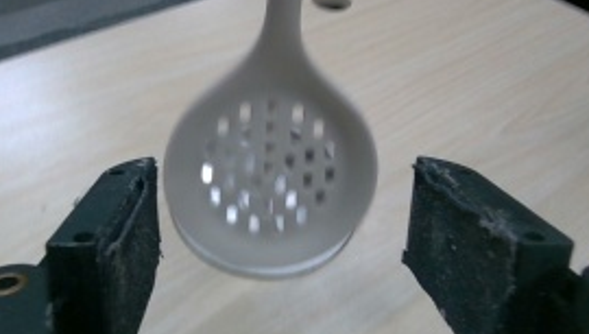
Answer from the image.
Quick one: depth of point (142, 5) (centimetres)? Its depth is about 172.1 centimetres.
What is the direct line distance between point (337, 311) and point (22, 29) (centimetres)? It comes to 168.4 centimetres.
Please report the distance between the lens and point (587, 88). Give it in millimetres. Looks like 512 millimetres.
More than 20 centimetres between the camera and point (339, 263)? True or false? true
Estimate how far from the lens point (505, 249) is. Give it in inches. About 2.9 inches from the camera.
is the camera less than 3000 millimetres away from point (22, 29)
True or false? true
